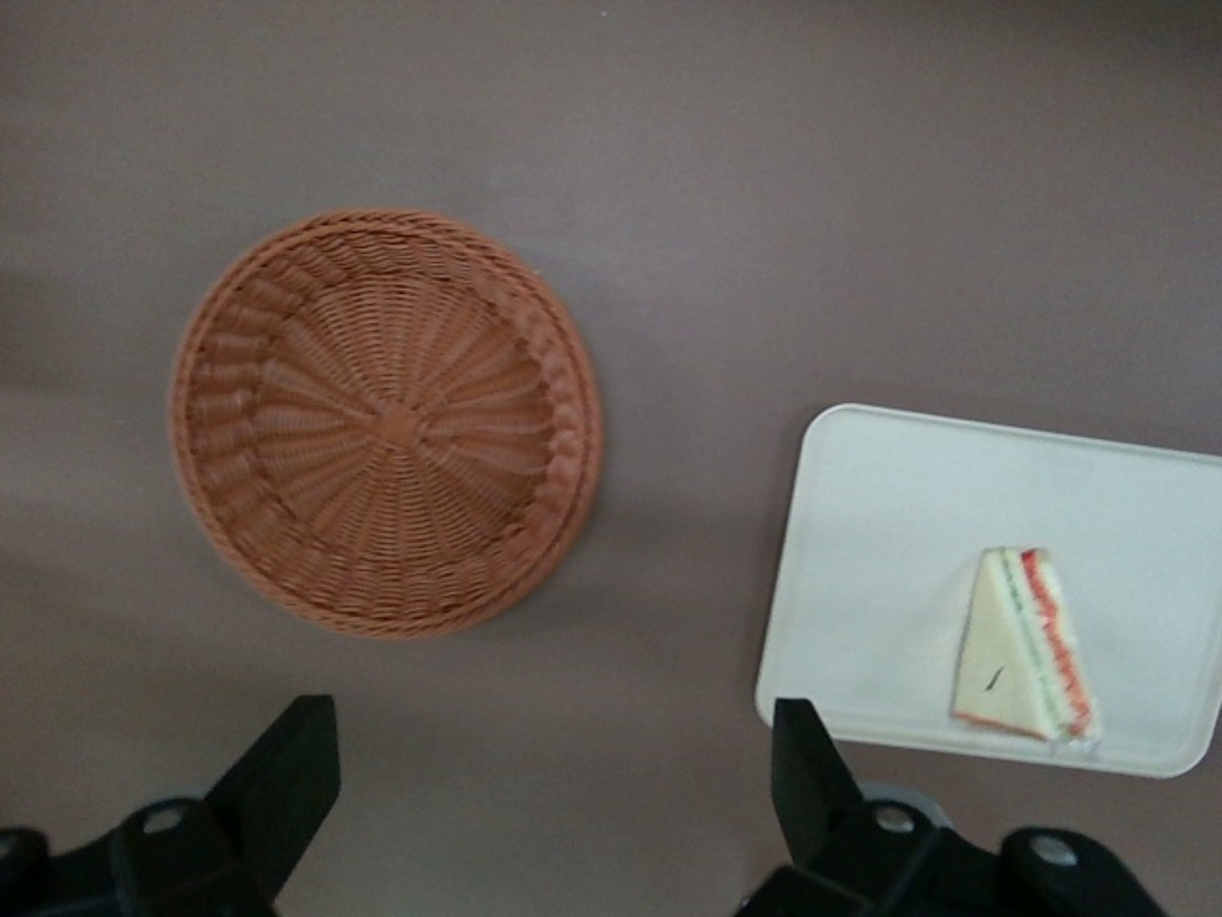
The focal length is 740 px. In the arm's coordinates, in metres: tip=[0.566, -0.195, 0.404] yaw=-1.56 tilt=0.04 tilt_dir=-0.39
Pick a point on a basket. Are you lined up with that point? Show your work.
Basket: at (388, 419)
Spot straight below the gripper: (588, 479)
Gap right in the image: about -0.145 m
Gap up in the image: about 0.040 m
Image right, in the arm's axes = (cos(yaw), sin(yaw)) = (cos(-1.56), sin(-1.56)) = (0.011, -1.000)
Image up, in the arm's axes = (-sin(yaw), cos(yaw)) = (1.000, 0.011)
Move = gap right * image right + gap up * image up = -0.145 * (0.011, -1.000) + 0.040 * (1.000, 0.011) = (0.038, 0.145) m
New position = tip + move = (0.566, -0.195) + (0.038, 0.145) = (0.604, -0.050) m
Distance to move = sqrt(0.038^2 + 0.145^2) = 0.150 m
Lined up (within 0.02 m)? 0.150 >= 0.02, so no
